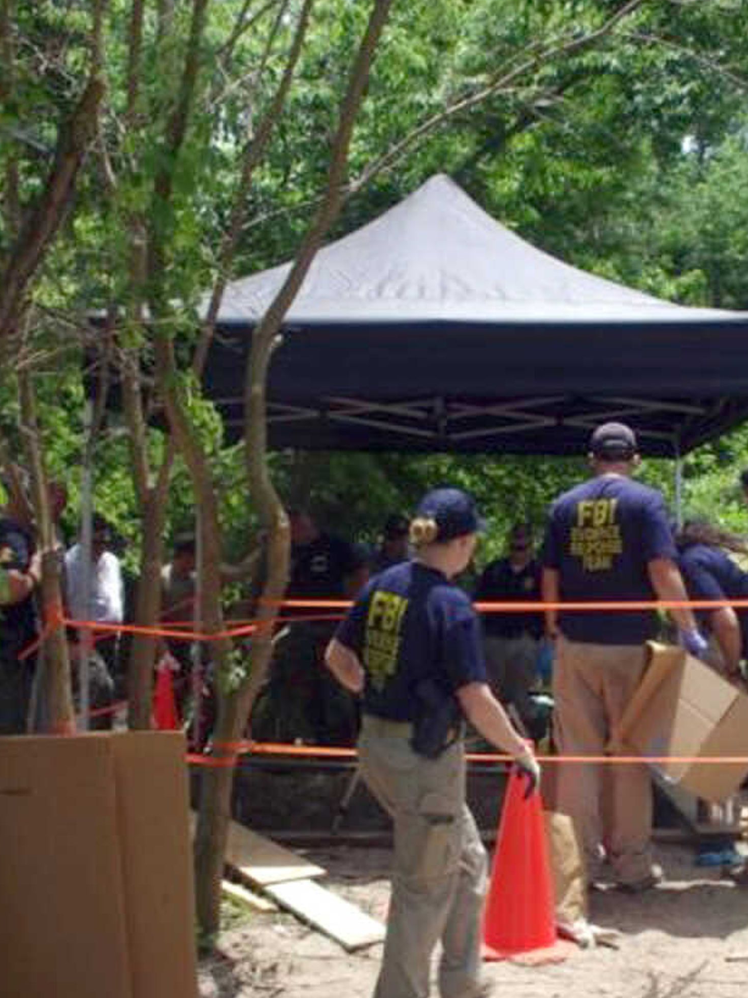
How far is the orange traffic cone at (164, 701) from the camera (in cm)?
939.1
